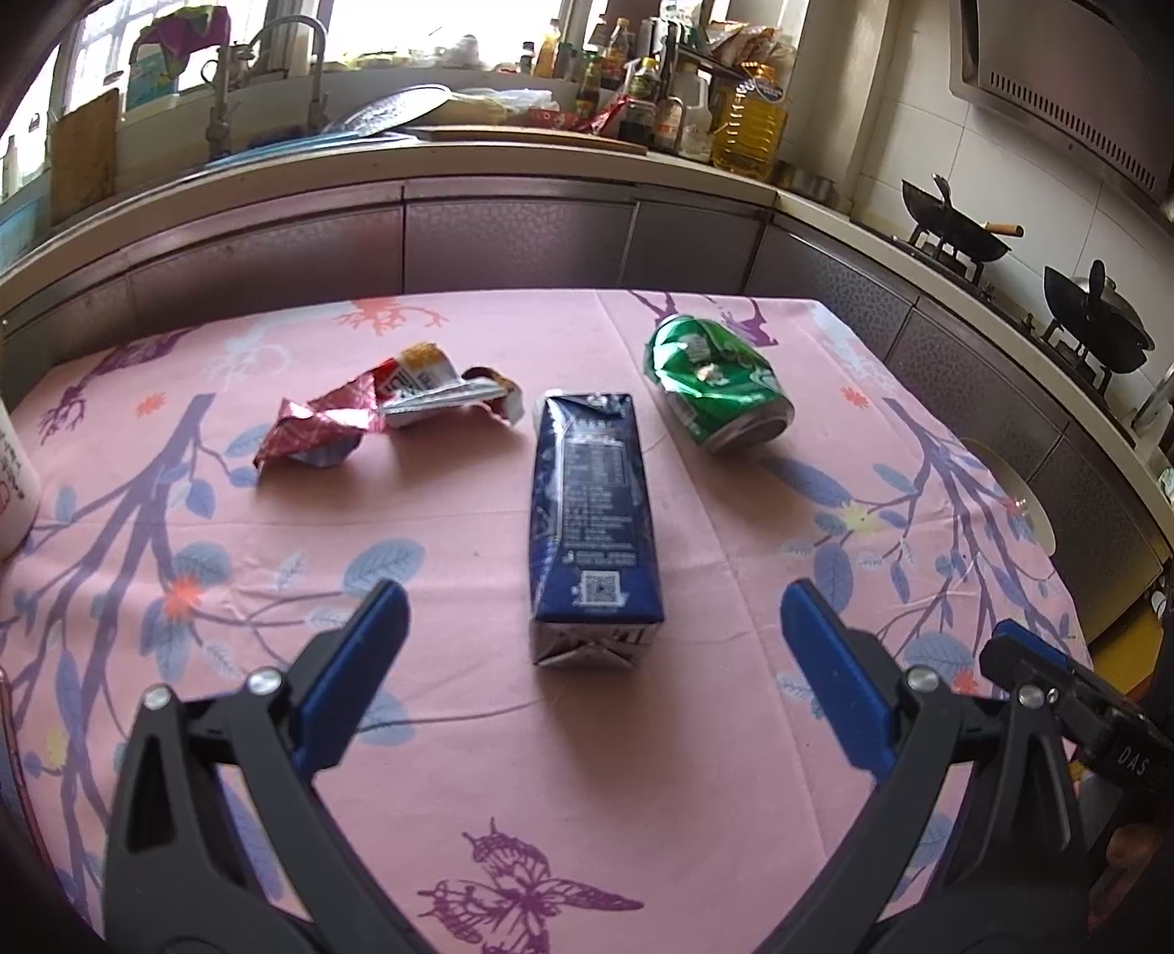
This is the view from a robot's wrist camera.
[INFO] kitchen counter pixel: x=514, y=158
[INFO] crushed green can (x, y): x=716, y=390
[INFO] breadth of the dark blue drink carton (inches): 2
